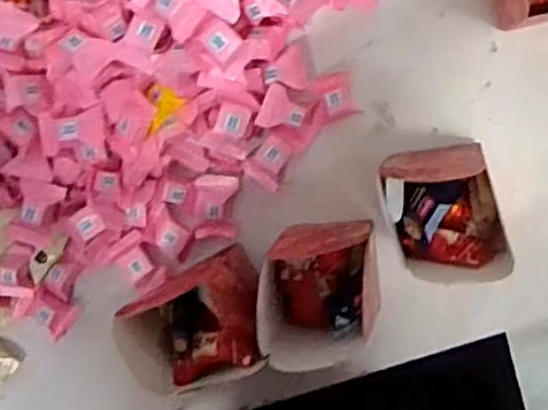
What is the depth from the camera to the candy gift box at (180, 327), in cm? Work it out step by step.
Opposite edges: (117, 349), (258, 273)
Real span across the line of sight ≈ 12.6 cm
Span in the image = √((258 − 117)² + (349 − 273)²) = 160 px
Focal length ≈ 680 px
Distance = focal length × real span / span in the image = 680 × 12.6 / 160 = 53.5 cm
